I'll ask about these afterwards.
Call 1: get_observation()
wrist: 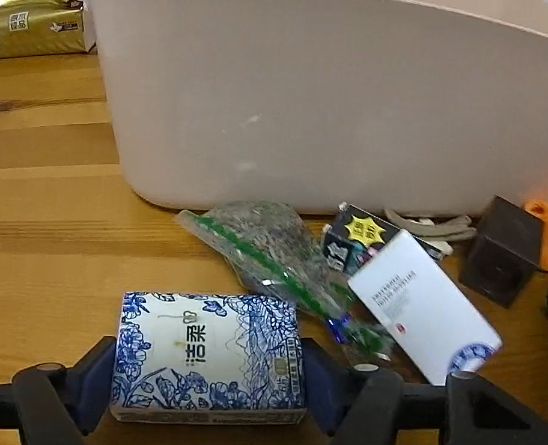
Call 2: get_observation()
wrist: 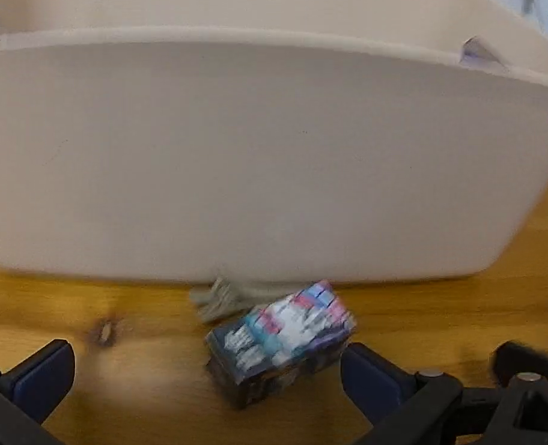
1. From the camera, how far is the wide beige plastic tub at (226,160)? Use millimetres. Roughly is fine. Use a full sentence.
From where the picture was taken, the wide beige plastic tub at (226,160) is about 137 mm away.
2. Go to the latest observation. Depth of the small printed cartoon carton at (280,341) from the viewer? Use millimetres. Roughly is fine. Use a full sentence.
The distance between the camera and the small printed cartoon carton at (280,341) comes out to 151 mm.
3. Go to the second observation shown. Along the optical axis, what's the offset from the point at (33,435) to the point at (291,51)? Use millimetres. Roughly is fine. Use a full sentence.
The point at (291,51) is farther from the camera than the point at (33,435) by 46 mm.
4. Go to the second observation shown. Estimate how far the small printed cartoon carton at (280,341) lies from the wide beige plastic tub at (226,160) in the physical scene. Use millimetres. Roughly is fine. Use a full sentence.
The 3D distance between the wide beige plastic tub at (226,160) and the small printed cartoon carton at (280,341) comes to 64 mm.
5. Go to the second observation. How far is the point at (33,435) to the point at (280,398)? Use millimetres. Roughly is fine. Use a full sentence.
Measured in 3D, the distance from the point at (33,435) to the point at (280,398) is 113 mm.
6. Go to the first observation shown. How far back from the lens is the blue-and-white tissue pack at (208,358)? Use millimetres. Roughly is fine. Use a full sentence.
In camera coordinates, the blue-and-white tissue pack at (208,358) has a depth of 129 mm.
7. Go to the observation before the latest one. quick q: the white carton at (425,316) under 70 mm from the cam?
No.
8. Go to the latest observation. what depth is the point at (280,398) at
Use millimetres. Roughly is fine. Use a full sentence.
The photo places the point at (280,398) at a depth of 163 mm.
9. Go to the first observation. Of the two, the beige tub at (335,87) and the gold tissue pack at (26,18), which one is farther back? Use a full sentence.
Looking at the beige tub at (335,87) and the gold tissue pack at (26,18), the one further back is the gold tissue pack.
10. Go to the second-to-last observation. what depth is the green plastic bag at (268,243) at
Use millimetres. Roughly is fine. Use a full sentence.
The photo places the green plastic bag at (268,243) at a depth of 164 mm.
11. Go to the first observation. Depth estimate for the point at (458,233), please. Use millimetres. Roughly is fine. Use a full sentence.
Measured from the camera, the point at (458,233) is 224 mm away.
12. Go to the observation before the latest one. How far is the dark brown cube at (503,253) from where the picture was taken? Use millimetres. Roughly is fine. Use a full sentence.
The distance between the camera and the dark brown cube at (503,253) comes out to 190 mm.
